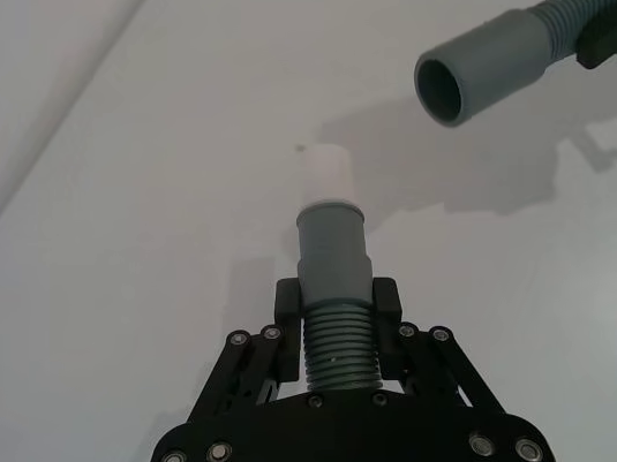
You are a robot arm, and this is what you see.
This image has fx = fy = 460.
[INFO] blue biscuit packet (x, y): Blue biscuit packet not visible.
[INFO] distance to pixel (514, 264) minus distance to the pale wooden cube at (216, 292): Not visible.
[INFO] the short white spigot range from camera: 16.8 cm.
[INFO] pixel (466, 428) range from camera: 9.3 cm.
